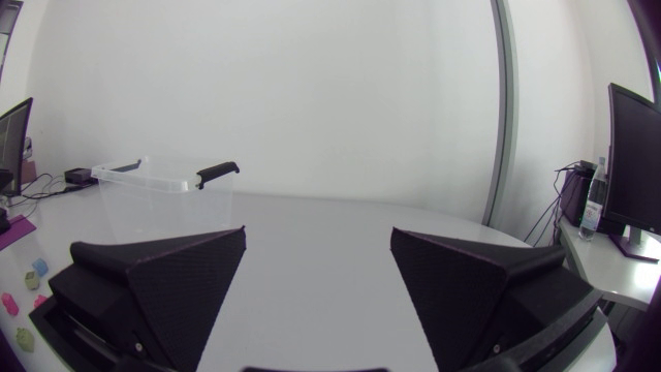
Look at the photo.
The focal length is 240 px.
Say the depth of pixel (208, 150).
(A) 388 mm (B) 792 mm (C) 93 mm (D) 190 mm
B
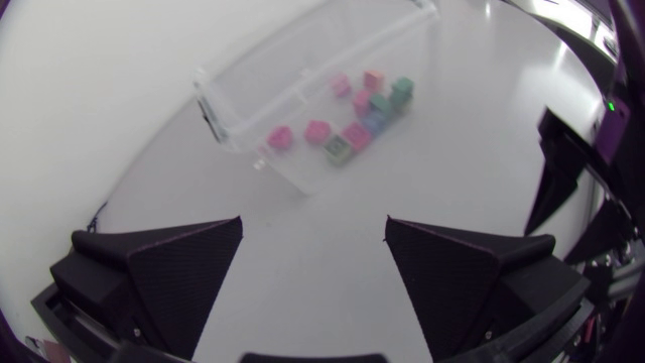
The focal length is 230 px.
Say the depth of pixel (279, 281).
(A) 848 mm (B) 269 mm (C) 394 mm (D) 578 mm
B
